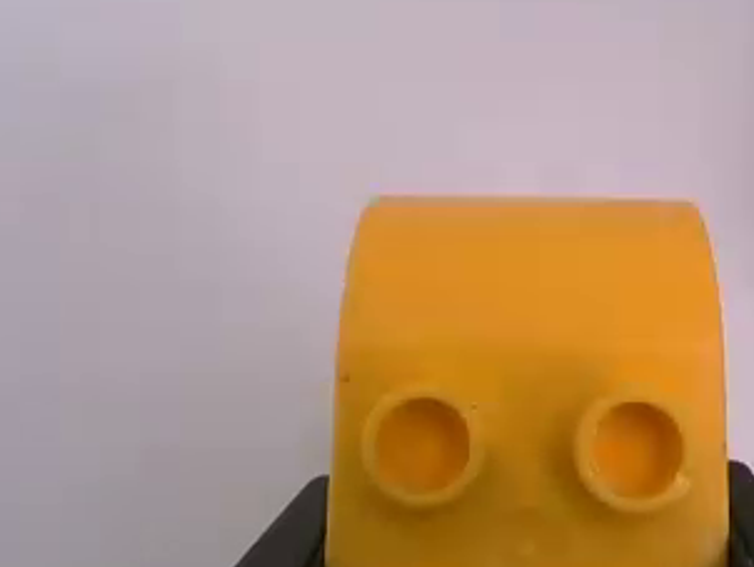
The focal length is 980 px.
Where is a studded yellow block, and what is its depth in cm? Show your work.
Location: (530, 493)
Opposite edges: (333, 480), (725, 480)
Size in the image = 725 − 333 = 392 px
Real size ≈ 3.1 cm
Depth = focal length × real size / size in the image = 980 × 3.1 / 392 = 7.8 cm
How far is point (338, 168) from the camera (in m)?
0.174
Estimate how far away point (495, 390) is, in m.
0.079
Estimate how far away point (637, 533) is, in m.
0.076
